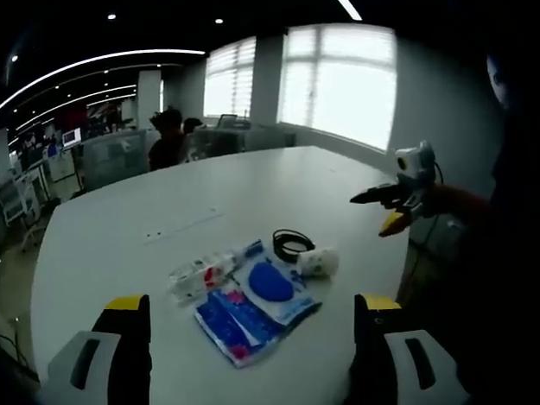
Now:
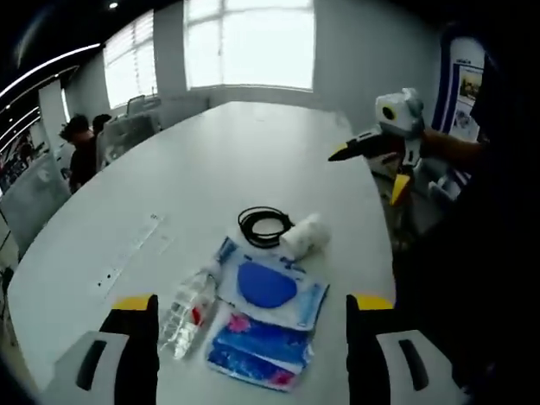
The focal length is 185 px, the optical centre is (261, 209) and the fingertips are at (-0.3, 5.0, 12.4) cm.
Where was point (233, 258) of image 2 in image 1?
[257, 256]
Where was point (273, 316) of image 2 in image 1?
[262, 304]
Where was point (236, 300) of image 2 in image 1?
[242, 282]
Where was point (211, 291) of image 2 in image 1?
[228, 266]
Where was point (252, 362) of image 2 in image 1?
[228, 326]
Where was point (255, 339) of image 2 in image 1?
[240, 312]
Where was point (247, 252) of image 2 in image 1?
[269, 256]
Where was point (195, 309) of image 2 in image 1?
[211, 269]
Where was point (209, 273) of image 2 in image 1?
[234, 257]
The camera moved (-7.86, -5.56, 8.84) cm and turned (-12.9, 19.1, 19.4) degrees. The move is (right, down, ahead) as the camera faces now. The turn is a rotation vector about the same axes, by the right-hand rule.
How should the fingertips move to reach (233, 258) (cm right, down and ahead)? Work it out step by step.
In image 1: (257, 256)
Lens distortion: small
With the camera's turn undone = (257, 256) rotated by (12.9, -19.1, -19.4) degrees = (204, 224)
Parallax in y = 224 − 258 = -34 px
Pixels from centre = 224 − 209 = 15 px
Depth = (focal length × move down − pixels from centre × move ahead) ÷ parallax = (185 × (-5.56) − 15 × 8.84) ÷ (-34) = (-1028.6 − 132.6) ÷ (-34) = -1161.2 ÷ (-34) = 34.2 cm
Right of the camera ≈ -5.3 cm
Down from the camera ≈ 9.3 cm
Offset = (right, down, depth) − fingertips = (-5.3, 9.3, 34.2) − (-0.3, 5.0, 12.4) = (-5.0, 4.3, 21.8) cm
Would closing now pinch that exact spot? no
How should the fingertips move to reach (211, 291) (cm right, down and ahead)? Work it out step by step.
In image 1: (228, 266)
Lens distortion: too large to triangulate
Depth ≈ 27.5 cm
Right of the camera ≈ -8.3 cm
Down from the camera ≈ 13.5 cm
Offset = (right, down, depth) − fingertips = (-8.3, 13.5, 27.5) − (-0.3, 5.0, 12.4) = (-8.0, 8.5, 15.1) cm
Would closing now pinch that exact spot? no
